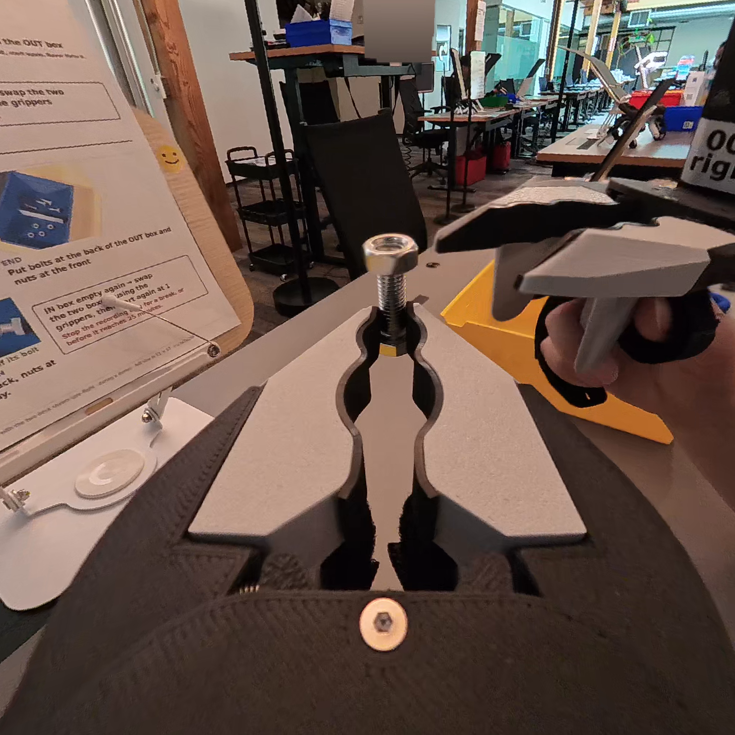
Question: From the camera, how far is the steel bolt @ <390, 307>, in inches?
Answer: About 5.4 in.

Question: Is the yellow bin @ <487, 333> or the tilted wooden stand @ <200, 216> the nearer one?
Answer: Going with the tilted wooden stand.

Question: What's the additional depth of the surface at <480, 171> compared with the silver hex nut @ <390, 254>, in inches?
Answer: Just about 171.3 in.

